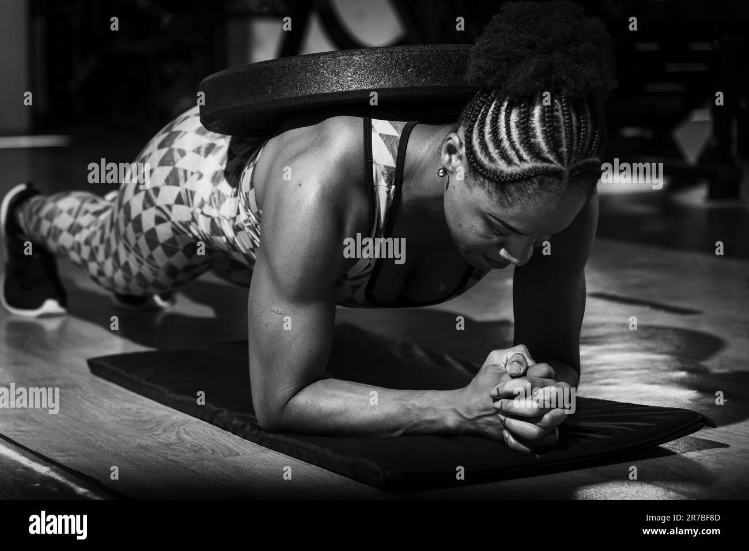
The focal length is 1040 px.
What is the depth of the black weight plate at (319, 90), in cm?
135.3
